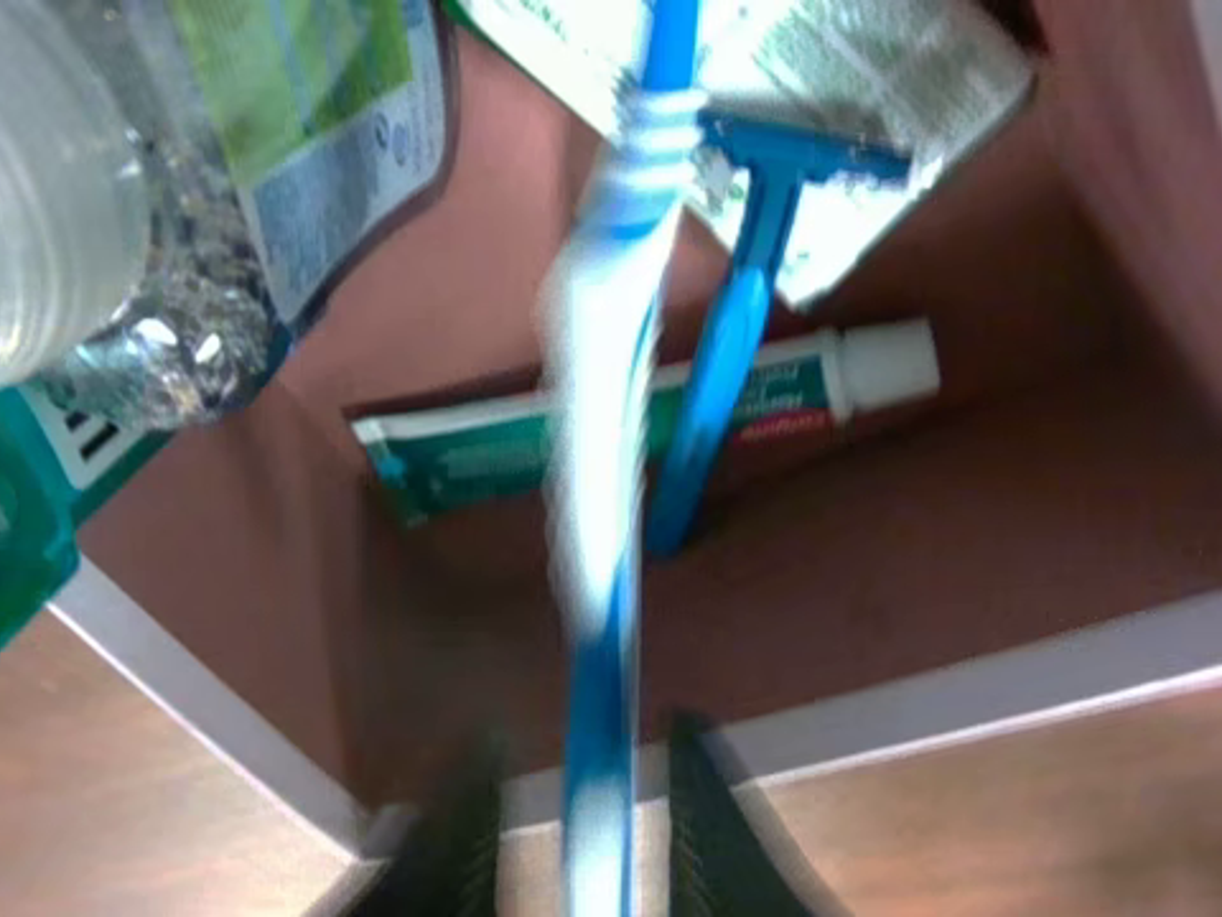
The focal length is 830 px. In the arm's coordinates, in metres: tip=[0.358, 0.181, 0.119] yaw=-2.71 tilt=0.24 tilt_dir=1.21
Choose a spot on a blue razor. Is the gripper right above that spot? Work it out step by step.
Blue razor: at (793, 156)
Spot straight below the gripper: (657, 315)
Error right in the image ≈ 0.023 m
Error up in the image ≈ 0.045 m
Image right, in the arm's axes = (cos(yaw), sin(yaw)) = (cos(-2.71), sin(-2.71)) = (-0.908, -0.418)
Image up, in the arm's axes = (-sin(yaw), cos(yaw)) = (0.418, -0.908)
Move = error right × image right + error up × image up = 0.023 × (-0.908, -0.418) + 0.045 × (0.418, -0.908) = (-0.002, -0.050) m
Goal = tip + move = (0.358, 0.181) + (-0.002, -0.050) = (0.356, 0.131) m
Distance to move = √((-0.002)² + (-0.050)²) = 0.050 m
Lined up (within 0.02 m)? 0.050 ≥ 0.02, so no
